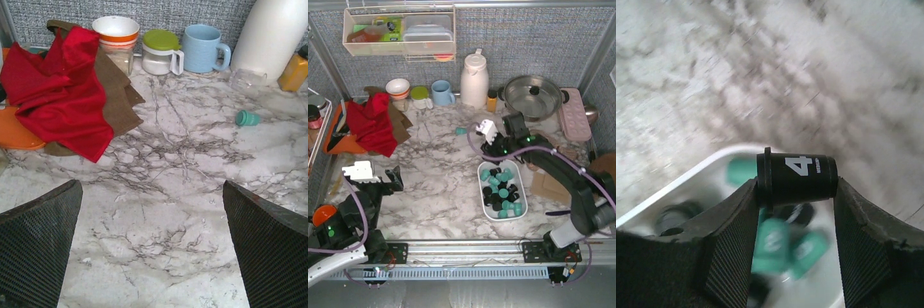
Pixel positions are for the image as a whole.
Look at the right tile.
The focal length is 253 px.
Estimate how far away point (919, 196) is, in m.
0.273
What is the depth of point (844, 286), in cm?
11.3
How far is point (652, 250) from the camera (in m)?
0.043
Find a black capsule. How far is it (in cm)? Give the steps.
Pixel: (796, 181)
Edges: (758, 178), (836, 174)
Size in the image = √((836 - 758)² + (178 - 174)²) = 78 px
Actual size ≈ 4.7 cm
Distance = focal length · actual size / size in the image = 253 · 4.7 / 78 = 15.2 cm
